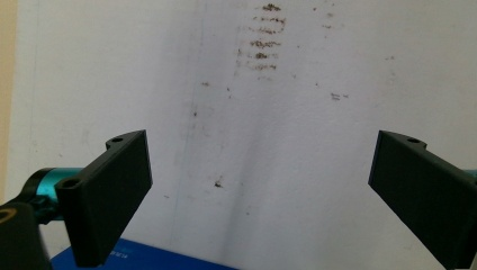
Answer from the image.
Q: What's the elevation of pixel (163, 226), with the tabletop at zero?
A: 0.0 inches
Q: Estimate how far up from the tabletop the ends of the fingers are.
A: 5.1 inches
